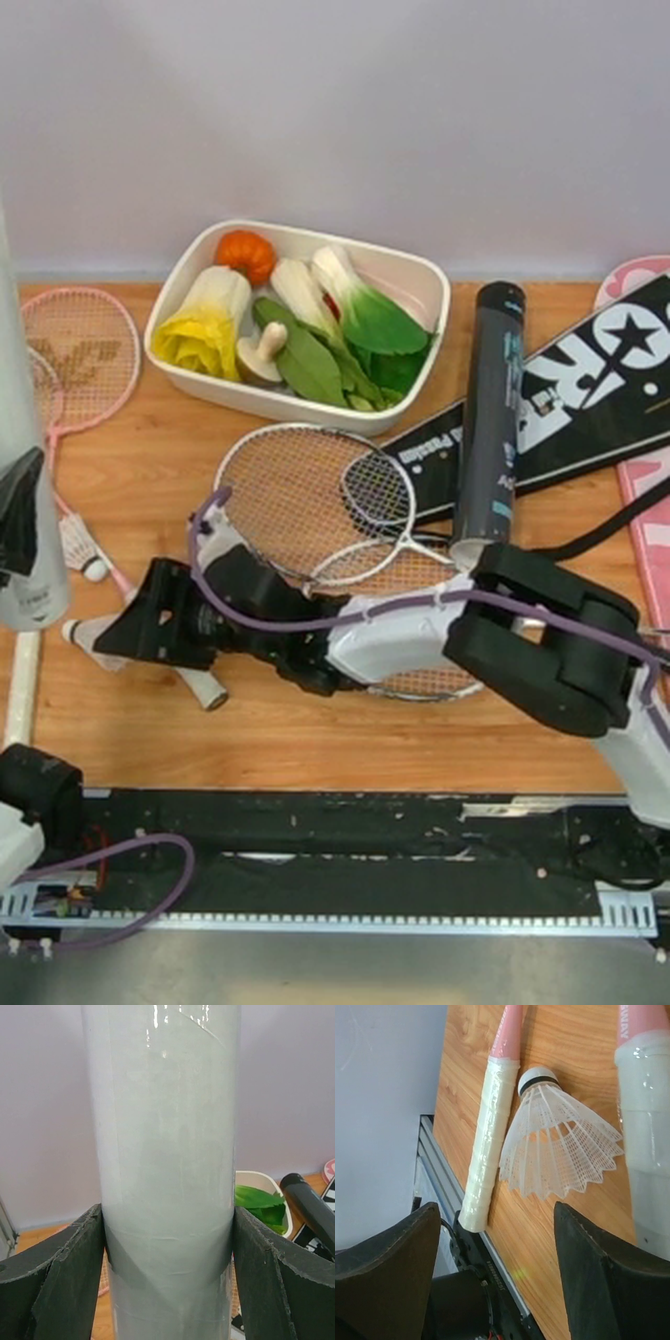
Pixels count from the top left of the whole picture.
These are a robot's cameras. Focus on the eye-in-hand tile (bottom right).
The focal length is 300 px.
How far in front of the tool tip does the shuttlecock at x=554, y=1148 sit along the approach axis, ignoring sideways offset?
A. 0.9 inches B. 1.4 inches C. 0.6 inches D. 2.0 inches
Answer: D
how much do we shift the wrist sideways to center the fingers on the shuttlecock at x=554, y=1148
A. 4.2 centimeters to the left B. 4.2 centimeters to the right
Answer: B
